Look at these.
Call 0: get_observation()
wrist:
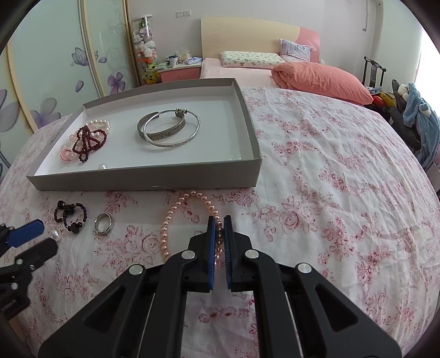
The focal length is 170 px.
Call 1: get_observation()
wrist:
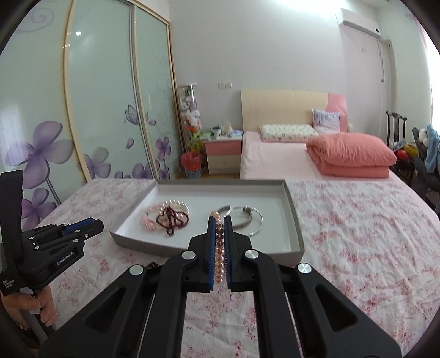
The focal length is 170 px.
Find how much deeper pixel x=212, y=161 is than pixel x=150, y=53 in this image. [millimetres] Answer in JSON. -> {"estimate_mm": 725}
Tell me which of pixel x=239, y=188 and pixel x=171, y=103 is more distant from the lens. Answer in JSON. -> {"estimate": "pixel x=171, y=103"}
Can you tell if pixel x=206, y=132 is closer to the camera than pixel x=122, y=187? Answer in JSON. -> {"estimate": false}
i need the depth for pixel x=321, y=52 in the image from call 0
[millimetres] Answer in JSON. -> {"estimate_mm": 1523}
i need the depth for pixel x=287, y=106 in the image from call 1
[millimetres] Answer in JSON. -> {"estimate_mm": 1903}
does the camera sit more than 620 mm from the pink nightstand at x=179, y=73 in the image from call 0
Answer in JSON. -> {"estimate": true}
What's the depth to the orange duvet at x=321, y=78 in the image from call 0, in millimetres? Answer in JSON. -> {"estimate_mm": 788}
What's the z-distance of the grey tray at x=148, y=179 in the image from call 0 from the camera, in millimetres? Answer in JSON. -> {"estimate_mm": 133}
